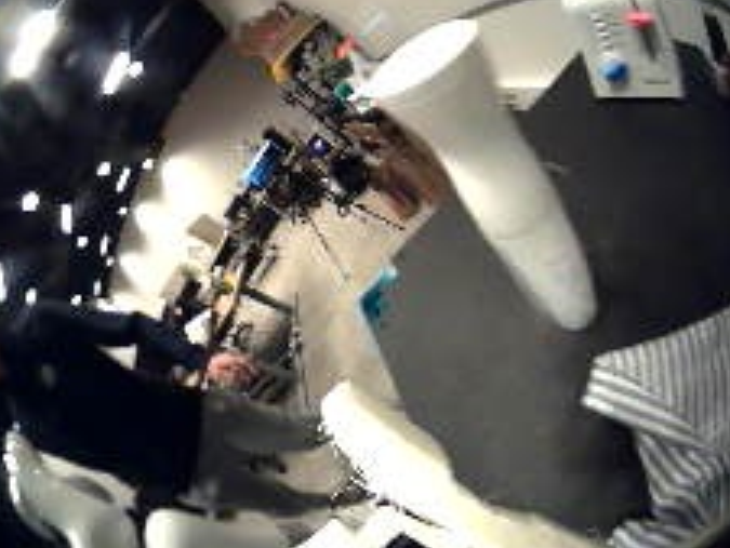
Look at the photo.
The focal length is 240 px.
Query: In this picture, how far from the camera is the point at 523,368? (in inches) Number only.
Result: 8.5
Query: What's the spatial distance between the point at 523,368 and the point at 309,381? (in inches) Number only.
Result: 73.3
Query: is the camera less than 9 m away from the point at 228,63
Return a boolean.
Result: true
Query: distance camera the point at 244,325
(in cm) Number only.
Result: 352.5
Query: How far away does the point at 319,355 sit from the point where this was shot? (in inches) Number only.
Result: 74.2
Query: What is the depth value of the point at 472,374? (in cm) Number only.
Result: 25.8
